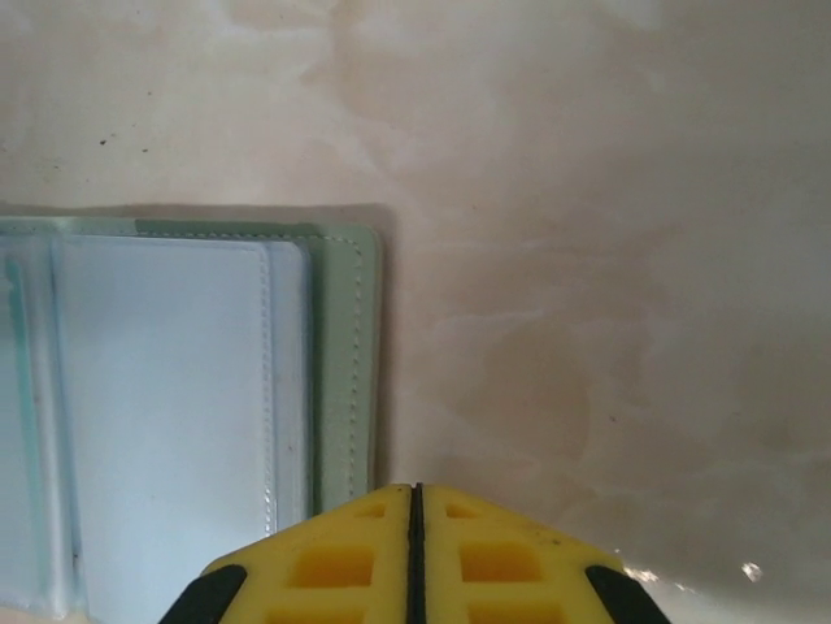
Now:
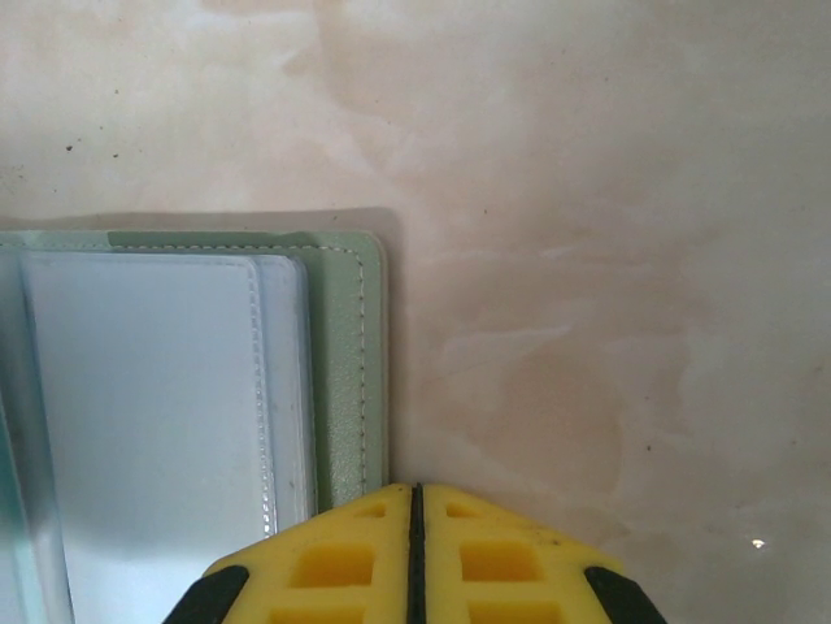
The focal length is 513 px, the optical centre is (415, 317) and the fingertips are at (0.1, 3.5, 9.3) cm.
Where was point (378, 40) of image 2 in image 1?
[384, 56]
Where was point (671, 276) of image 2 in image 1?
[634, 266]
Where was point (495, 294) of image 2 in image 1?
[479, 280]
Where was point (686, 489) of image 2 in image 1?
[645, 456]
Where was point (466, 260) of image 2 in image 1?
[455, 249]
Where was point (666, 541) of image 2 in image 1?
[628, 503]
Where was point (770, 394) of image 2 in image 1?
[717, 372]
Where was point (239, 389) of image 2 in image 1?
[246, 364]
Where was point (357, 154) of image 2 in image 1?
[363, 154]
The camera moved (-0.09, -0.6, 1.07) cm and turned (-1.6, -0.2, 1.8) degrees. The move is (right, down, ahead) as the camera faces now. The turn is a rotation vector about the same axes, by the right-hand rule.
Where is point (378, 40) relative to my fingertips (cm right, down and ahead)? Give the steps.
Match in image 1: (384, 56)
Lens distortion: small
Without the rotation = (384, 56) rotated by (1.6, 0.2, -1.8) degrees = (377, 39)
Parallax in x = 377 - 378 = -1 px, too small to triangulate
Depth ≈ 8.2 cm
Right of the camera = (x - centre x) × depth / focal length = (378 - 415) × 8.2 / 513 = -0.6 cm
Down from the camera = (y - centre y) × depth / focal length = (40 - 317) × 8.2 / 513 = -4.4 cm
Offset = (right, down, depth) - fingertips = (-0.6, -4.4, 8.2) - (0.1, 3.5, 9.3) = (-0.7, -7.9, -1.1) cm
Between the fingers? no
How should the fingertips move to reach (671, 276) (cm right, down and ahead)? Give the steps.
Match in image 1: (634, 266)
Lens distortion: small
Without the rotation = (634, 266) rotated by (1.6, 0.2, -1.8) degrees = (635, 244)
Parallax in x = 635 - 671 = -36 px
Pixels from centre = 635 - 415 = 220 px
Depth = (focal length × move right - pixels from centre × move ahead) / parallax = (513 × (-0.09) - 220 × 1.07) / (-36) = (-46.17 - 235.4) / (-36) = -281.57 / (-36) = 7.8 cm
Right of the camera = (x - centre x) × depth / focal length = (671 - 415) × 7.8 / 513 = 3.9 cm
Down from the camera = (y - centre y) × depth / focal length = (276 - 317) × 7.8 / 513 = -0.6 cm
Offset = (right, down, depth) - fingertips = (3.9, -0.6, 7.8) - (0.1, 3.5, 9.3) = (3.8, -4.1, -1.5) cm
Between the fingers? no
